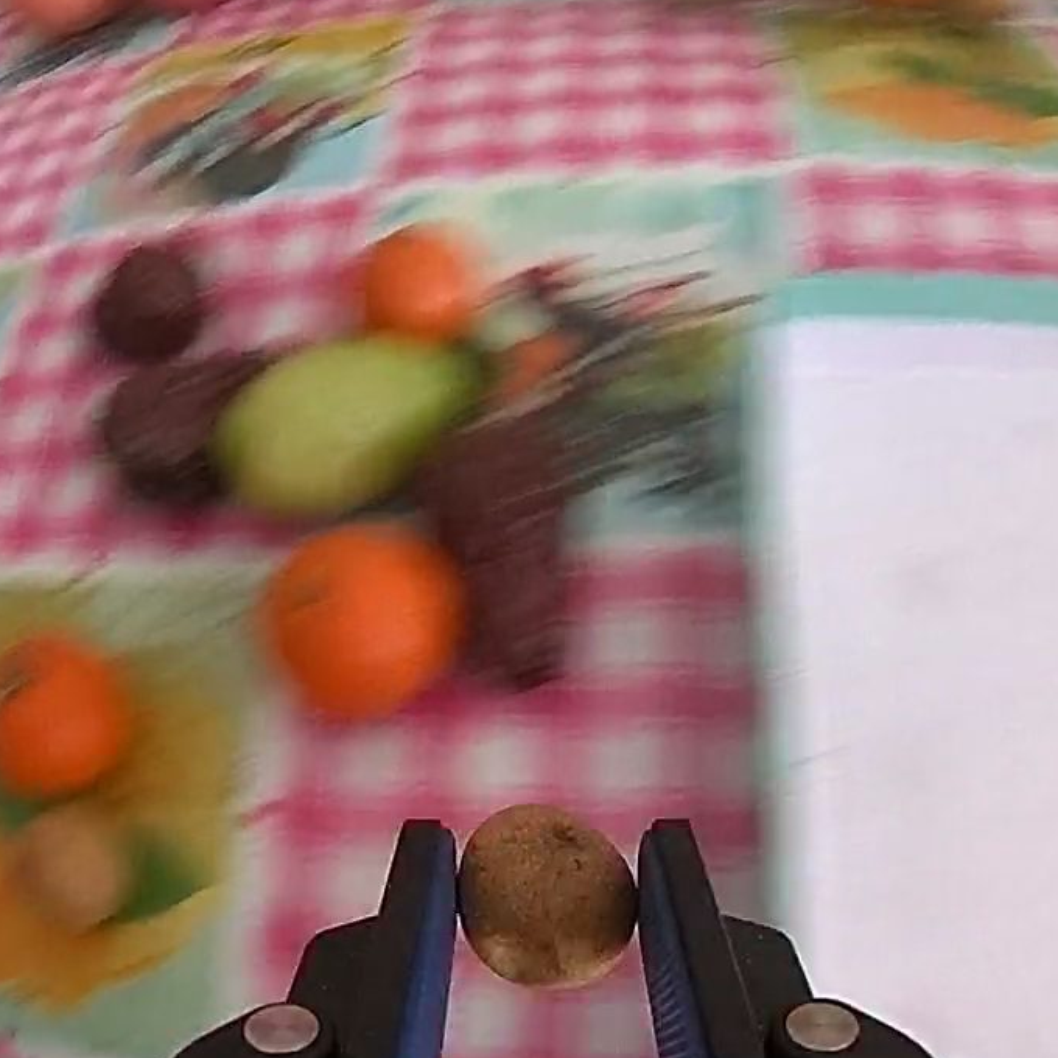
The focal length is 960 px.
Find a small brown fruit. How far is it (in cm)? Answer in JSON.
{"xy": [543, 879], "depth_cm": 11.7}
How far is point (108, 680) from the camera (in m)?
0.18
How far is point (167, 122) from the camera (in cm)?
29.3
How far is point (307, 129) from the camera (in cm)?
27.7
